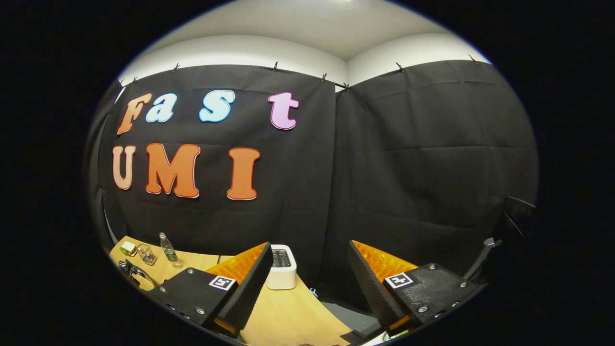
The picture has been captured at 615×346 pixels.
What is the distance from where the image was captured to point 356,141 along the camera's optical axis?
111.9 centimetres

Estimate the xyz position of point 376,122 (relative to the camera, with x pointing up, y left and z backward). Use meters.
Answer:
(0.431, -0.477, -0.943)

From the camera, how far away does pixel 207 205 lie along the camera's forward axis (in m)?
0.794

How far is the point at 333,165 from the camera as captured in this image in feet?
4.193

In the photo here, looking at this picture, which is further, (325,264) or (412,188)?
(325,264)

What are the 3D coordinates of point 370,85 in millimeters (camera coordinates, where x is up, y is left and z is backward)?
(854, -512, -992)

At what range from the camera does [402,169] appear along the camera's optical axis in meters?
0.744

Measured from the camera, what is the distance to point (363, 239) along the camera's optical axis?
89.6 cm

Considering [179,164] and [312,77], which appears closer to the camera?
[179,164]

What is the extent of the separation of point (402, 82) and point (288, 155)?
3.333 feet

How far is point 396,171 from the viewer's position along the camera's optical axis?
77.8 cm

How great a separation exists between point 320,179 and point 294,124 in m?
0.518

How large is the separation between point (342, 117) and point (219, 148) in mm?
1051

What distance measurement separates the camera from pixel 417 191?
65.0cm

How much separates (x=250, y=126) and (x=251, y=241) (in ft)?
2.920

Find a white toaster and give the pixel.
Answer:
(282, 266)

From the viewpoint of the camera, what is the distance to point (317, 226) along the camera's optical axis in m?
1.182
